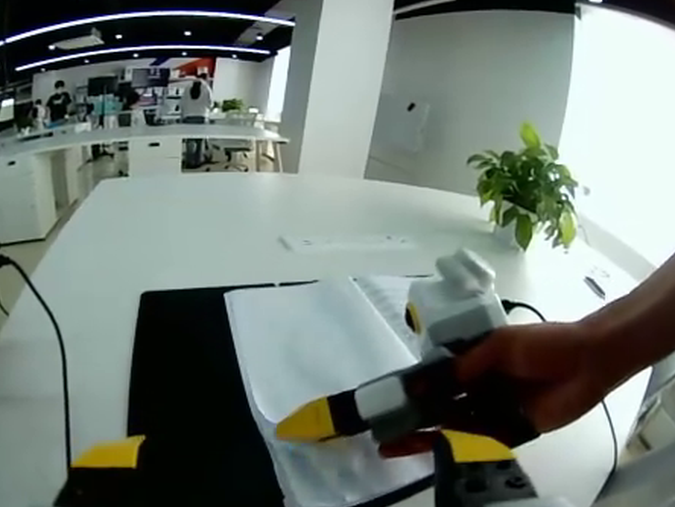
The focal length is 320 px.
- the folder at [184, 402] camera depth (cm): 23.4
- the point at [158, 303] camera range (cm): 34.9
- 3D distance between the point at [108, 174] and the page at [312, 347] (cm): 458.5
- spatial distance the point at [266, 154] to the folder at [184, 402] (cm): 375.0
- nearest pick (the point at [266, 154], the page at [312, 347]): page at [312, 347]
